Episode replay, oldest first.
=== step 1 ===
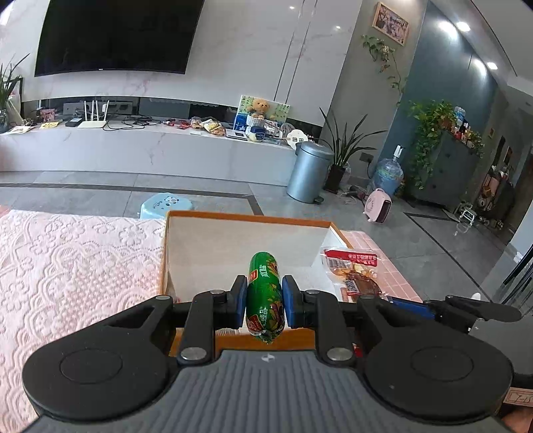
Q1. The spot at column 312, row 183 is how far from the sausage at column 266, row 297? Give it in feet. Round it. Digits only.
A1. 5

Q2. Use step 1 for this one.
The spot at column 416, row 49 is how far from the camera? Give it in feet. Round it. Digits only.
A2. 6

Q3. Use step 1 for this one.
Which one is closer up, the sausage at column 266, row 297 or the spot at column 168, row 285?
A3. sausage at column 266, row 297

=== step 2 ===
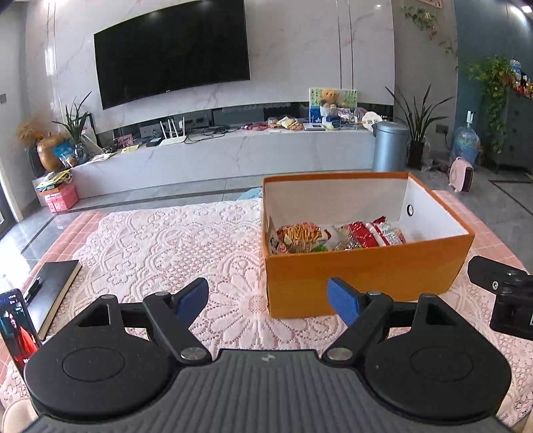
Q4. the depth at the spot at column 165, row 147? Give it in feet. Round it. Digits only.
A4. 5

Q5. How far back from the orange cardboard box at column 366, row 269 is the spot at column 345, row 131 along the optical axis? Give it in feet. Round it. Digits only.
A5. 4

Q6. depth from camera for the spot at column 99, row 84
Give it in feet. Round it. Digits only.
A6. 5

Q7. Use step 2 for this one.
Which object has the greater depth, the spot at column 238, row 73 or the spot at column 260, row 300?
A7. spot at column 238, row 73

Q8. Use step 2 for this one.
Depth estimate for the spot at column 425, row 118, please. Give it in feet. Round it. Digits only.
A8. 6

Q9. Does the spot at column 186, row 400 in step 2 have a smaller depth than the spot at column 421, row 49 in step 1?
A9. yes

